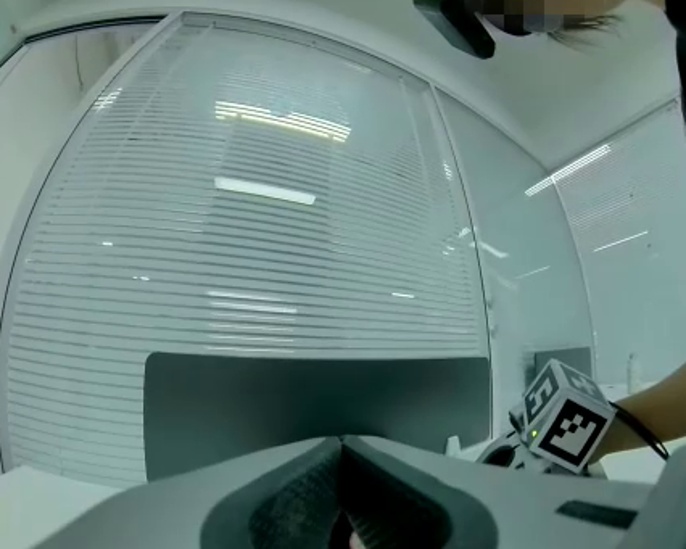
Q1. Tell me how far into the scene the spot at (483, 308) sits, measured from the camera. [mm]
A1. 704

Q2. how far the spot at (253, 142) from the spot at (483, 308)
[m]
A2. 0.819

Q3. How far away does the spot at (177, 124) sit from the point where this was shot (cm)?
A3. 51.7

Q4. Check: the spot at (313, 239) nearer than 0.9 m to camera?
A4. Yes

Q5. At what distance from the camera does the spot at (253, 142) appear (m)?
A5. 0.585

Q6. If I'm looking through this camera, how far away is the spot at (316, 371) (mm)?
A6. 411

